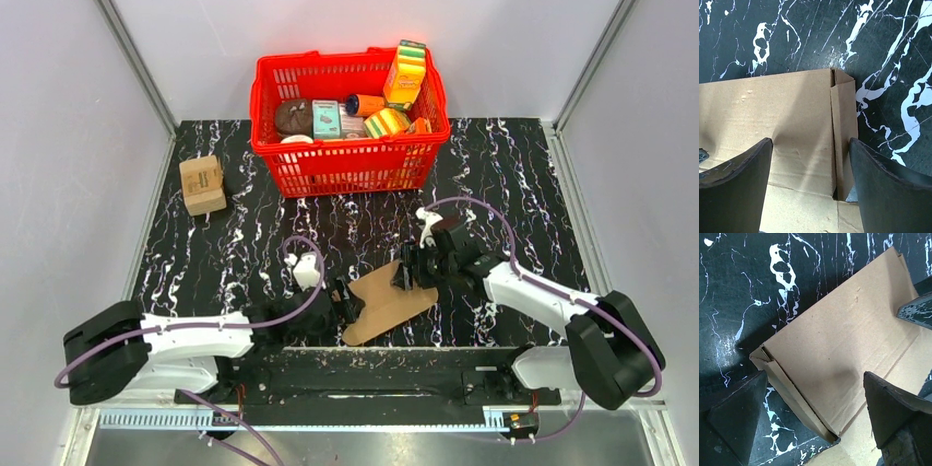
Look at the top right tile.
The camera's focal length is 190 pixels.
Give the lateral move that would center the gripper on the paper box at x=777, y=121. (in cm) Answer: Approximately 2.6 cm left.
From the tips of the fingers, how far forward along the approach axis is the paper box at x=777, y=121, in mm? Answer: 13 mm along the approach axis.
